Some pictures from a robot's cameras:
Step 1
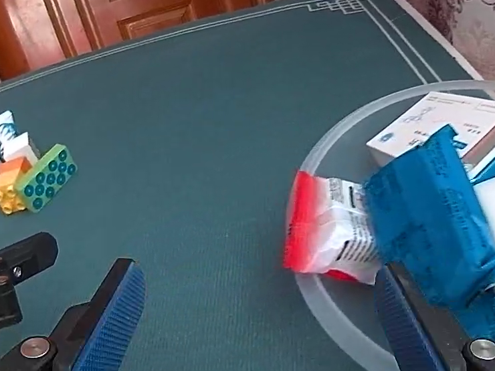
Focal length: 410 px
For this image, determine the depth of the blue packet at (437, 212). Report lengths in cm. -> 14.9 cm
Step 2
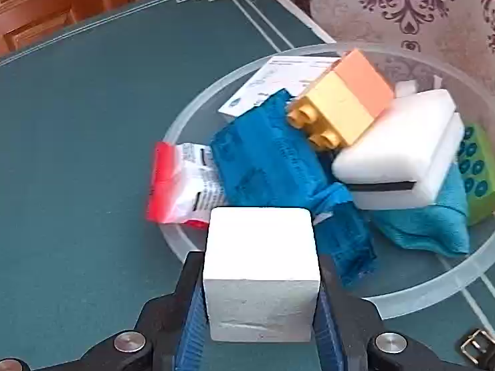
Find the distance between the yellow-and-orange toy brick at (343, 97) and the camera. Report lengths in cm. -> 18.8 cm
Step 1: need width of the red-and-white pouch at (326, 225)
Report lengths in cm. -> 4.1 cm
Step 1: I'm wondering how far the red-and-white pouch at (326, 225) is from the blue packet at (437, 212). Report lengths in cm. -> 5.3 cm
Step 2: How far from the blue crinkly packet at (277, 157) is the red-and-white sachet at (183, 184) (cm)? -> 5.4 cm
